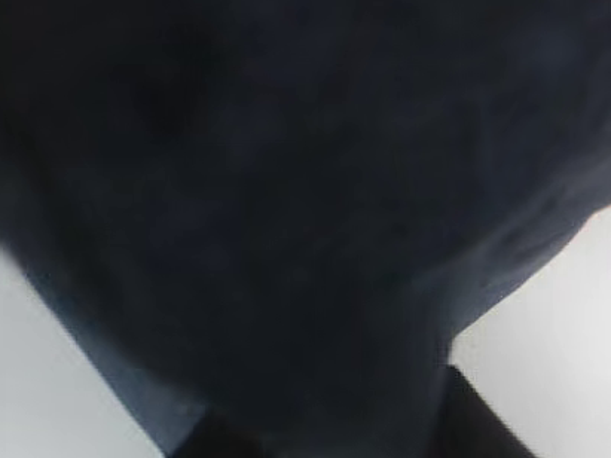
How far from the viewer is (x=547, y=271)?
243 mm

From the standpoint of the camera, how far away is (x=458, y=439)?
0.09 meters

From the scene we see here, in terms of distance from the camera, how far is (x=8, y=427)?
0.729 feet

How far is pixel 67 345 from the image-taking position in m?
0.23

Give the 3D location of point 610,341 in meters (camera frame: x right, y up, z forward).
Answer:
(0.101, -0.037, 0.240)

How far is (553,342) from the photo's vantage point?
0.783 ft

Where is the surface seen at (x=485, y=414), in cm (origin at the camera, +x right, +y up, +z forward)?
(2.4, -2.4, 9.6)

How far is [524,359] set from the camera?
0.778ft

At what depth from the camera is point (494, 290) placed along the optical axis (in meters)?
0.24

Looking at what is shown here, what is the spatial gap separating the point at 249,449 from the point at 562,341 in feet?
0.57

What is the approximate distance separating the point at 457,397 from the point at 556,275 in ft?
0.50

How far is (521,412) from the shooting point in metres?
0.23

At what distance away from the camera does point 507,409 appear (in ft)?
0.77

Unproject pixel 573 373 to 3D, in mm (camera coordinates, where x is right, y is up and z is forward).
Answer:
(88, -48, 238)
